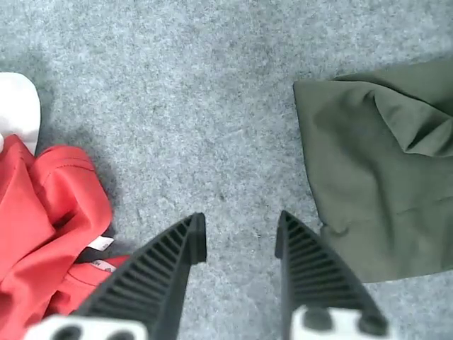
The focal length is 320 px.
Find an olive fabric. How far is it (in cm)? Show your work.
Location: (376, 129)
Endpoints: (373, 72), (403, 277)
Span in the image = √((403 − 373)² + (277 − 72)²) = 207 px
Physical span ≈ 16.8 cm
Distance = focal length × physical span ÷ span in the image = 320 × 16.8 ÷ 207 = 26.0 cm
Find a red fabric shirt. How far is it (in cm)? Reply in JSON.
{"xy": [55, 210], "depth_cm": 23.3}
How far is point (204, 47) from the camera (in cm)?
25.8
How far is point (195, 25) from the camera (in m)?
0.26
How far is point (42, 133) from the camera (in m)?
0.27
